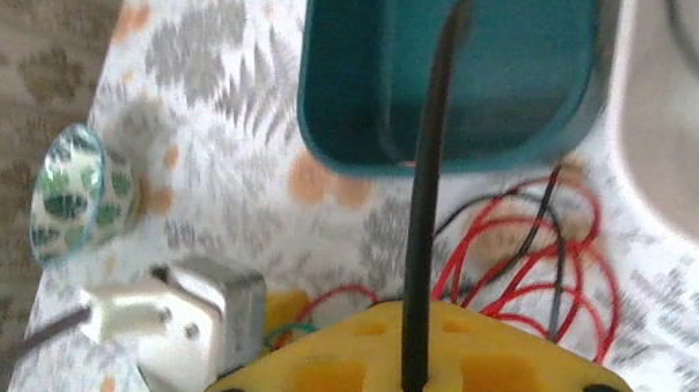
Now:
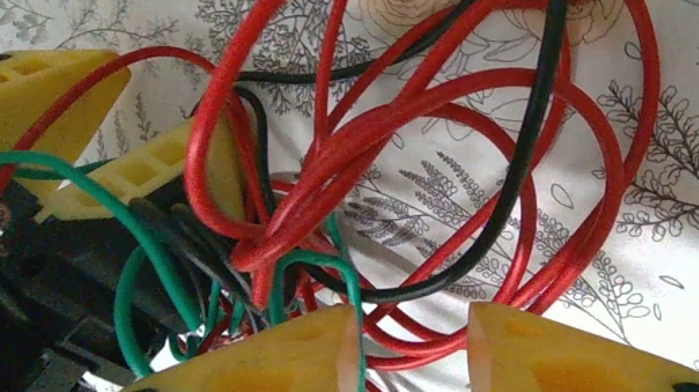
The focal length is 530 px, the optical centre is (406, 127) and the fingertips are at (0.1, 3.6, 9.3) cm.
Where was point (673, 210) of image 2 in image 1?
[638, 348]
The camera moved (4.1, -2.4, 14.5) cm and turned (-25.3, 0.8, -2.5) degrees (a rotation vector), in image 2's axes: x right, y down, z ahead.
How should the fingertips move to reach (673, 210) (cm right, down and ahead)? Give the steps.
Same point in image 1: (638, 348)
Lens distortion: small
With the camera's turn undone = (638, 348) rotated by (25.3, -0.8, 2.5) degrees = (607, 111)
Parallax in y = 111 − 210 = -99 px
Pixels from centre = 111 − 127 = -16 px
Depth = (focal length × move down − pixels from centre × move ahead) ÷ parallax = (530 × (-2.4) − (-16) × 14.5) ÷ (-99) = (-1272 − (-232)) ÷ (-99) = -1040 ÷ (-99) = 10.5 cm
Right of the camera = (x − centre x) × depth ÷ focal length = (673 − 406) × 10.5 ÷ 530 = 5.3 cm
Down from the camera = (y − centre y) × depth ÷ focal length = (210 − 127) × 10.5 ÷ 530 = 1.6 cm
Offset = (right, down, depth) − fingertips = (5.3, 1.6, 10.5) − (0.1, 3.6, 9.3) = (5.2, -2.0, 1.2) cm
Would closing now pinch that exact spot? no
